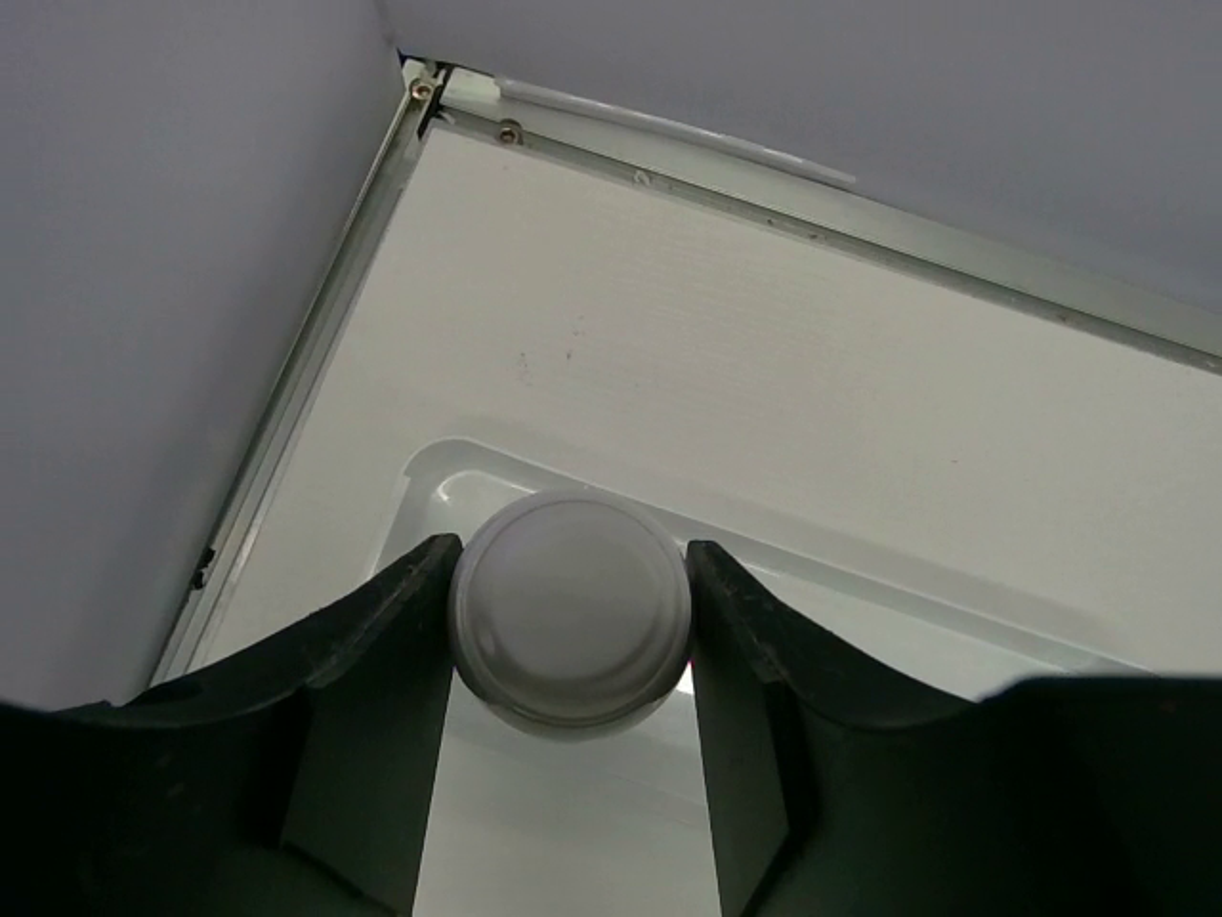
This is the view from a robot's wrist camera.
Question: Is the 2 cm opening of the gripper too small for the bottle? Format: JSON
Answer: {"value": true}

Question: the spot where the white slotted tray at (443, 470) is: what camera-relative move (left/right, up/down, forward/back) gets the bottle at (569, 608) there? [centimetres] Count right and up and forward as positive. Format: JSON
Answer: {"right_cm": -5.5, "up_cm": 2.1, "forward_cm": 16.8}

